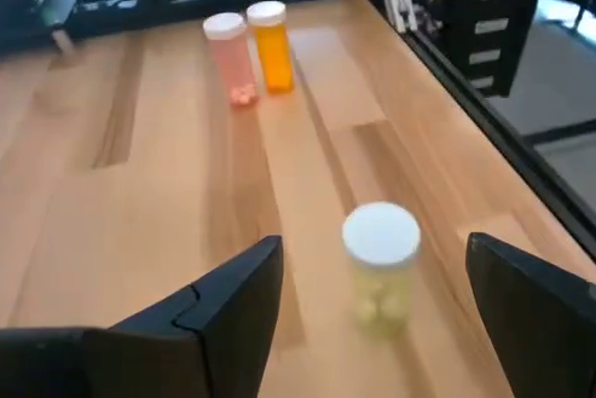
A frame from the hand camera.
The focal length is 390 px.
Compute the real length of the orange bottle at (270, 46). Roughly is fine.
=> 0.06 m
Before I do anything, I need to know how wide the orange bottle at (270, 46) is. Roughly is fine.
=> 0.02 m
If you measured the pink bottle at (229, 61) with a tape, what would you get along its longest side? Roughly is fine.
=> 0.06 m
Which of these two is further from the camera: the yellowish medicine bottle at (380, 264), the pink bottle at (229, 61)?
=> the pink bottle
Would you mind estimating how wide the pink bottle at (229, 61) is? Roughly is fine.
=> 0.02 m
